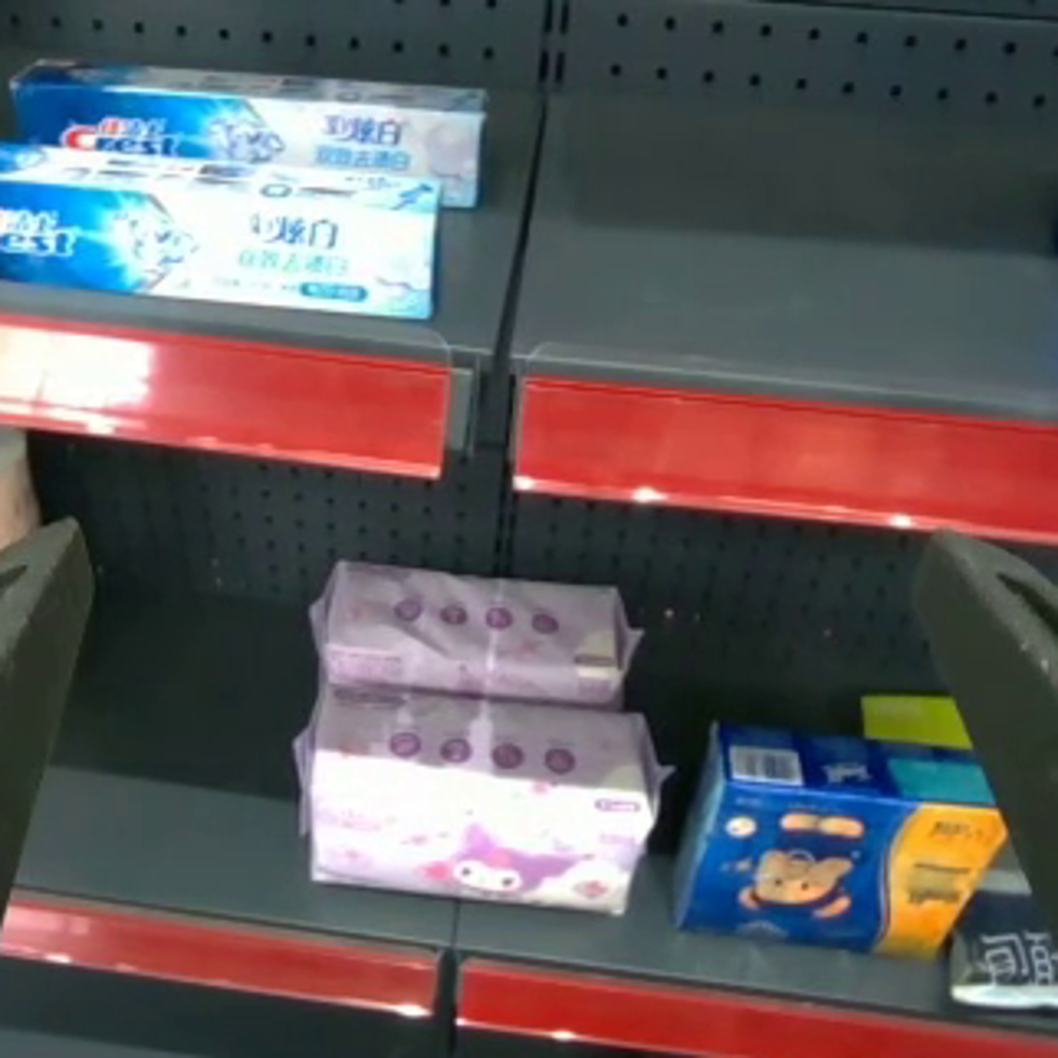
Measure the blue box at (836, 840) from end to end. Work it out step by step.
Actual size ≈ 16.7 cm
Opposite edges: (690, 824), (993, 858)
Size in pixels = √((993 - 690)² + (858 - 824)²) = 305 px
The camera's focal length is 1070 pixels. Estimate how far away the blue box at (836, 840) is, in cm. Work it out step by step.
Distance = focal length × actual size / size in pixels = 1070 × 16.7 / 305 = 58.6 cm
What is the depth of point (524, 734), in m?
0.647
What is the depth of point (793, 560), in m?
0.752
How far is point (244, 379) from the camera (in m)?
0.375
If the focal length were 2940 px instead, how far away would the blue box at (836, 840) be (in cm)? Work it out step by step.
Distance = focal length × actual size / size in pixels = 2940 × 16.7 / 305 = 161.0 cm
